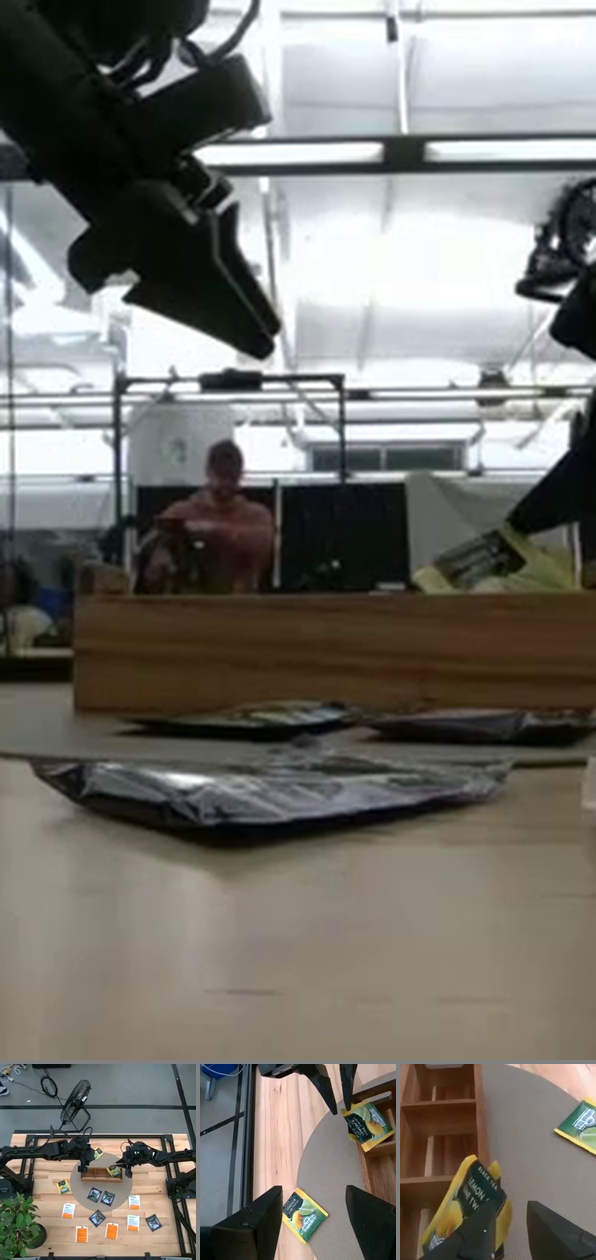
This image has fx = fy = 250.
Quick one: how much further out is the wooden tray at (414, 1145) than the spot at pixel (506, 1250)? 1.6 inches
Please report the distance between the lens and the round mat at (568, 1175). 8.8 inches
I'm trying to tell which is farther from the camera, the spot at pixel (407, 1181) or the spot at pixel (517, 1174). the spot at pixel (517, 1174)
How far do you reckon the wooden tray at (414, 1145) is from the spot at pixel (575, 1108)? 7.0 inches
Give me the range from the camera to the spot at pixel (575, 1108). 10.9 inches
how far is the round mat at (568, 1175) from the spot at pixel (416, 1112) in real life 5.7 inches
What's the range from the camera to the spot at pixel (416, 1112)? 8.4 inches
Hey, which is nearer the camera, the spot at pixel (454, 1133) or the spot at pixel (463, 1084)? the spot at pixel (454, 1133)
